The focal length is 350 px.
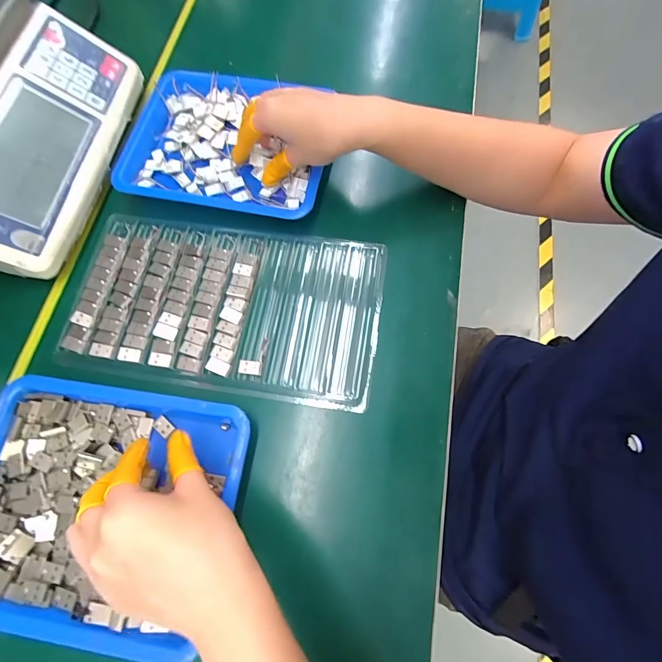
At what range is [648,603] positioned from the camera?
0.616ft

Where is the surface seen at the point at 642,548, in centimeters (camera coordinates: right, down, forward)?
(17.8, 12.5, 20.1)

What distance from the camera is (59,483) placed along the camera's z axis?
0.924 feet

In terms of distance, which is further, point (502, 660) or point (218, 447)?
point (502, 660)

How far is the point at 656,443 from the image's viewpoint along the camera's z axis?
205mm

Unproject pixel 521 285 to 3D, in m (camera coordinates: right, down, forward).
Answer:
(0.600, -0.143, 1.103)

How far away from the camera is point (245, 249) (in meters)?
0.35

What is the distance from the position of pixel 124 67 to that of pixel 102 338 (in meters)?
0.32

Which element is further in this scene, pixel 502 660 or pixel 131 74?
pixel 502 660

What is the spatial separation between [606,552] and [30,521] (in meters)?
0.41

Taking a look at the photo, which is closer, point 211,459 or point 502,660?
point 211,459

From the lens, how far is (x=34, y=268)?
12.96 inches

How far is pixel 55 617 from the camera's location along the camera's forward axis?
0.815 ft

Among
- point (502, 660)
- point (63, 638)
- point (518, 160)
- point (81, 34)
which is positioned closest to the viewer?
point (63, 638)

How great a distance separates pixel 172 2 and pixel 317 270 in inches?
21.99

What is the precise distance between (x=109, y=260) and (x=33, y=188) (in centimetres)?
9.2

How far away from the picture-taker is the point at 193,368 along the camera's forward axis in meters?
0.32

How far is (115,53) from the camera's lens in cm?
39.4

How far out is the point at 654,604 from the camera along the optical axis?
18.5 cm

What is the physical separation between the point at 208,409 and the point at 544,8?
216.3 centimetres

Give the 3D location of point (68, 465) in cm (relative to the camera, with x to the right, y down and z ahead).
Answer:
(-21.2, 10.9, 28.3)

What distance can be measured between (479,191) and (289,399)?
275mm

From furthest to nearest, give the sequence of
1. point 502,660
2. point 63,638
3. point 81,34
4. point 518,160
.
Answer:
point 502,660, point 81,34, point 518,160, point 63,638
